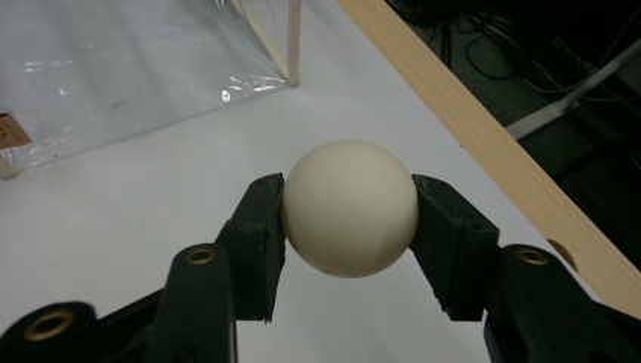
**Tell me which of pixel (x=489, y=164) and pixel (x=483, y=210) sits nearer to the lens.**
Pixel (x=483, y=210).

**Tell me the distance between the camera and pixel (x=584, y=236).**
34.6 centimetres.

**How far from the camera would you say pixel (x=206, y=59) is?**
32.7 centimetres.

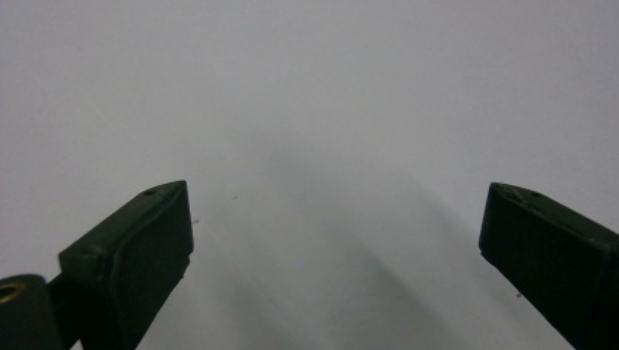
**Tell me which of pixel (x=348, y=328) and pixel (x=571, y=327) sits nearer to the lens.**
Pixel (x=571, y=327).

**Tell me the distance between the camera and pixel (x=536, y=299).**
7.4 centimetres.

**How far from the camera would you say pixel (x=181, y=142) is?**
14.0 centimetres.

